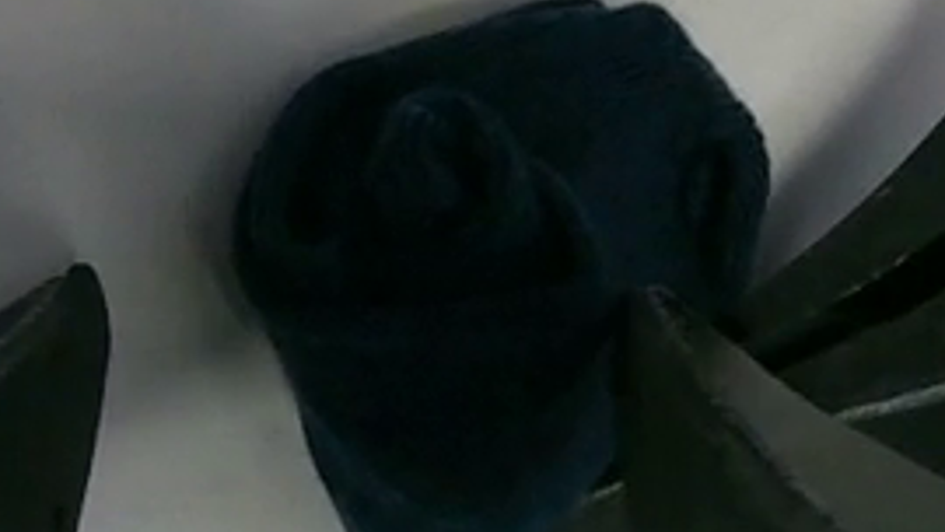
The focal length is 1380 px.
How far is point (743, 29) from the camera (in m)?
0.205
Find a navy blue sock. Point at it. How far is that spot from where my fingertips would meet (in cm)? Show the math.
Where the fingertips would meet: at (353, 312), depth ≈ 14.9 cm
Navy blue sock: at (463, 194), depth ≈ 15.5 cm
Forward = object depth - fingertip depth = 15.5 - 14.9 = 0.6 cm
Right of the fingertips ≈ 1.2 cm
Down from the fingertips ≈ -1.3 cm
Distance = √(forward² + right² + down²) = √(0.6² + 1.2² + (-1.3)²) = 1.9 cm
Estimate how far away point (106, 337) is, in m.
0.150
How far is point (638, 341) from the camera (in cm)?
13.2
